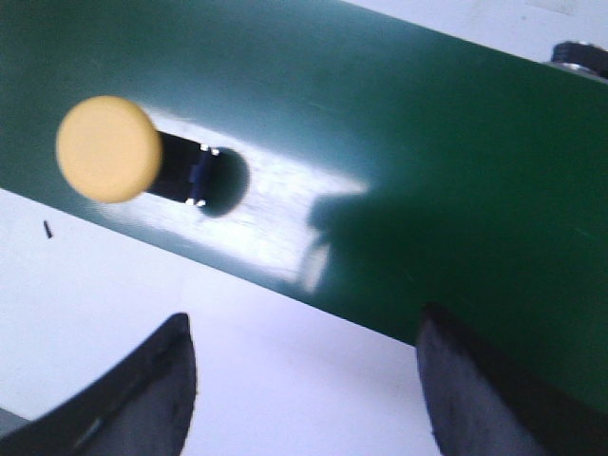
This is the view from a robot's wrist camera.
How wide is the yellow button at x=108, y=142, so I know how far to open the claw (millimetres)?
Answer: about 36 mm
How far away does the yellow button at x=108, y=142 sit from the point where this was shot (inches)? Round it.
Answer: about 6 in
